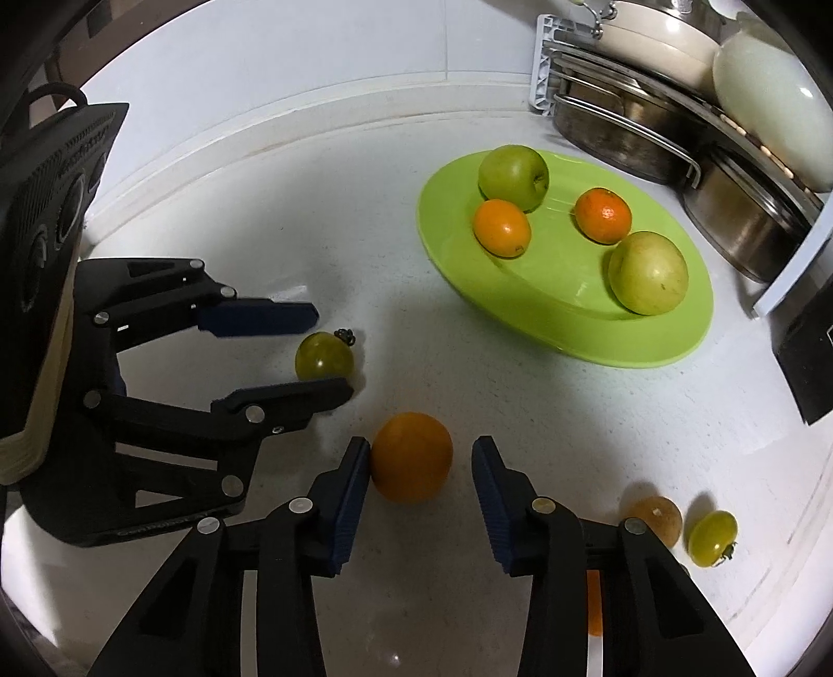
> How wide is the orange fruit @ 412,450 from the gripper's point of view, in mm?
30 mm
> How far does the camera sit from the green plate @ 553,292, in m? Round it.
0.17 m
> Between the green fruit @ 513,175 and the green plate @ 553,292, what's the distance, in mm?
82 mm
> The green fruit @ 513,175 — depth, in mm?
178 mm
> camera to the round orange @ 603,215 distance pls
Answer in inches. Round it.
7 in
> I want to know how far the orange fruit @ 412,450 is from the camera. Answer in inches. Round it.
4 in
